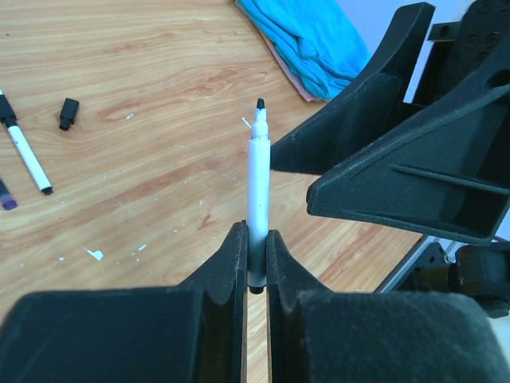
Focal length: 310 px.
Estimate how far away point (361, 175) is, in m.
0.114
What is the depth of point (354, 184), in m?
0.115
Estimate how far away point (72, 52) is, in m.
0.349
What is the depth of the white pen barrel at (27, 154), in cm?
29.7
